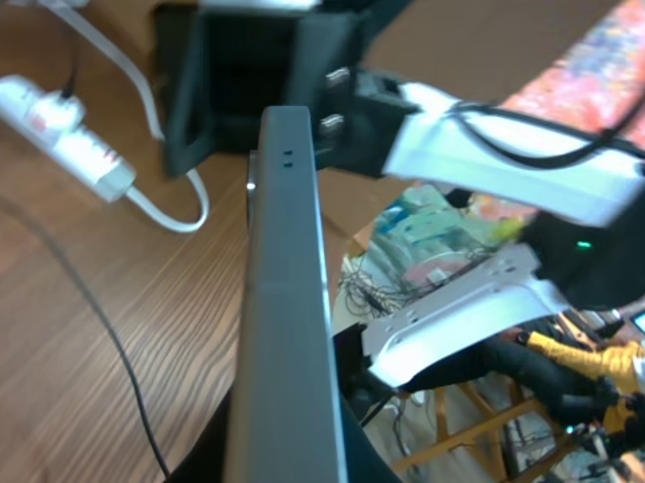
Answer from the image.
Q1. Please estimate how far the spot at pixel (86,212) lies from the spot at pixel (195,62). Measure in centimetres. Number only.
A1. 43

Q2. Can you tell if the spot at pixel (171,322) is closer to the camera than the spot at pixel (372,301)?
A2. yes

Q3. Tell me whether the spot at pixel (274,26) is closer to the camera than the spot at pixel (538,163).
A3. yes

Q4. 14 centimetres — is the spot at pixel (195,62) closer than that to the camera?
A4. no

Q5. Tell me the distance between the camera and the spot at pixel (594,434). Measure in centimetres. Number only.
A5. 142

Q6. What's the spatial distance between the spot at pixel (171,322) and the spot at pixel (594,434) in centimetres? Number only.
A6. 146

Q7. Camera distance of the spot at pixel (86,212) in centimetres? Number only.
A7. 52

Q8. How far is it from the spot at pixel (538,163) over to the spot at pixel (372,301) in centimetres? Number only.
A8. 220

